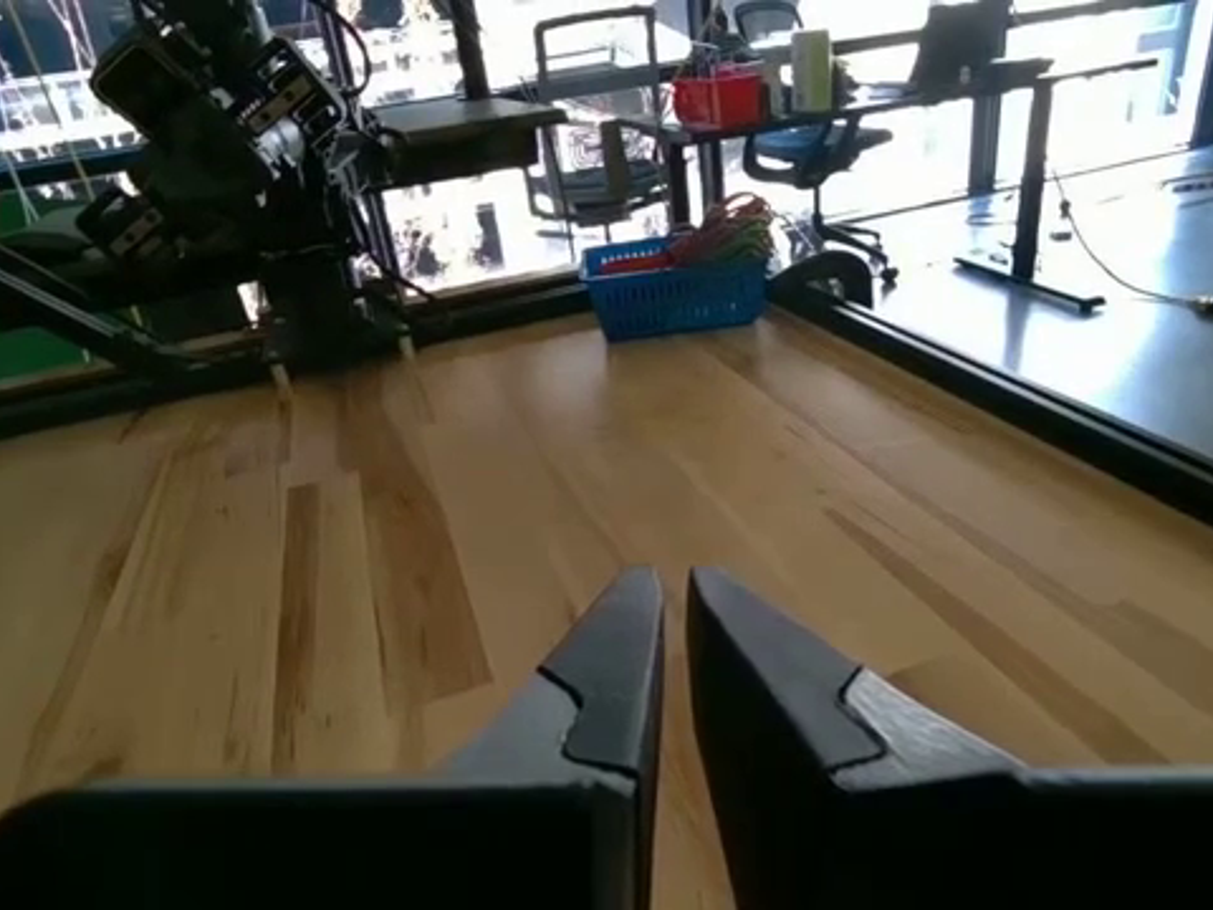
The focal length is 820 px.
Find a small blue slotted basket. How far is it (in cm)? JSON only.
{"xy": [698, 299], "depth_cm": 67.1}
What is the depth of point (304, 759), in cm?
30.9
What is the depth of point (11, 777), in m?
0.318
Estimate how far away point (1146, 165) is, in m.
4.338
